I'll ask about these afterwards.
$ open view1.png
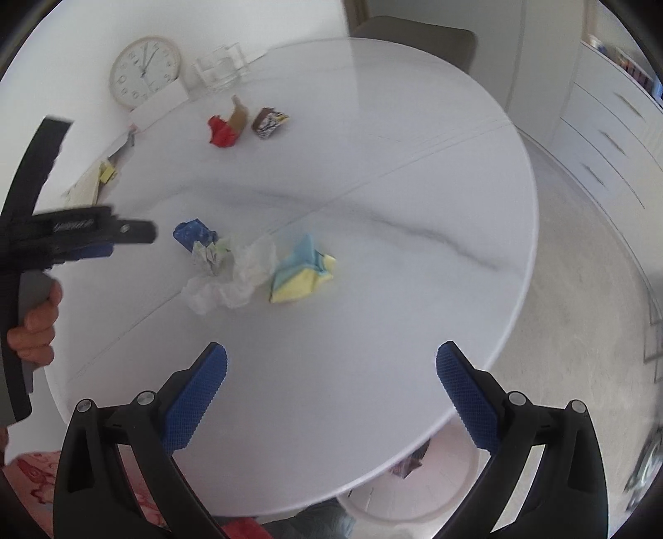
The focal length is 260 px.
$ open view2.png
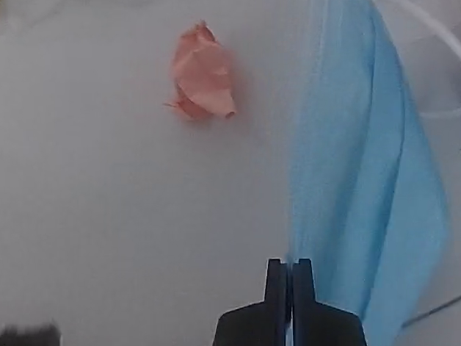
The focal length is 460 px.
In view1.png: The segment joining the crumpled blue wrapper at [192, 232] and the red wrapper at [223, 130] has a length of 0.19 metres.
